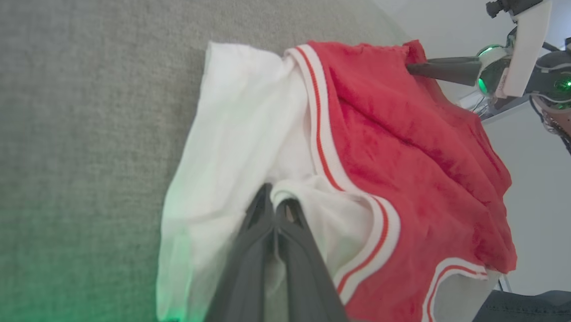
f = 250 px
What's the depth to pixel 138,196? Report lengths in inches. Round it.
3 in
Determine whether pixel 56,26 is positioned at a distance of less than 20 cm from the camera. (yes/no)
Yes
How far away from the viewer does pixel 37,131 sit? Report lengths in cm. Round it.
7 cm
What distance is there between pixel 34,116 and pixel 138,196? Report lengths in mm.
40 mm
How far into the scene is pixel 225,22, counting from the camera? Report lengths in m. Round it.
0.13 m
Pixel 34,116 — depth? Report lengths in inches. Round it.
3 in
